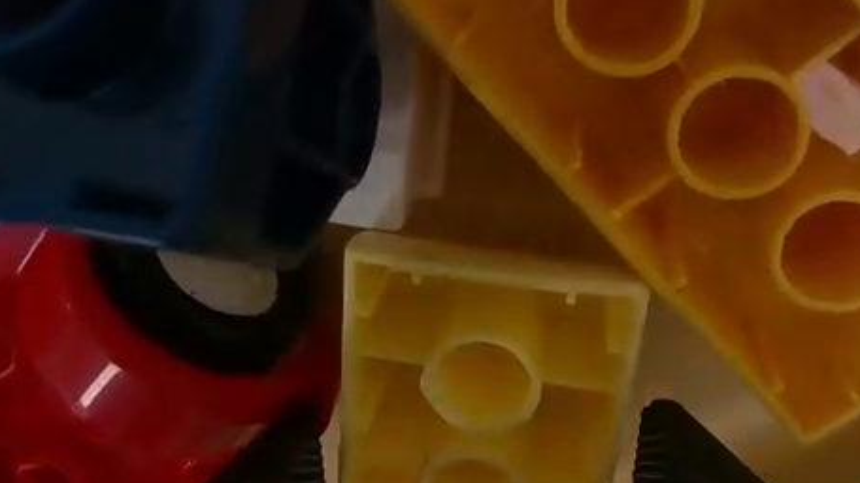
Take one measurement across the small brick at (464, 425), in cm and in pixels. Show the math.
Physical size ~ 3.3 cm
Edges: (340, 405), (614, 449)
Size in pixels = sqrt((614 - 340)**2 + (449 - 405)**2) = 278 px
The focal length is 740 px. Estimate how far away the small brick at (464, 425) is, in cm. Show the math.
Distance = focal length * physical size / size in pixels = 740 * 3.3 / 278 = 8.8 cm
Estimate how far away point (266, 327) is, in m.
0.090
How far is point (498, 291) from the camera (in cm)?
8.2
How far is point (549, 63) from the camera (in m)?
0.075
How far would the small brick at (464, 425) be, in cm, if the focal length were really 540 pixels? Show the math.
Distance = focal length * physical size / size in pixels = 540 * 3.3 / 278 = 6.4 cm
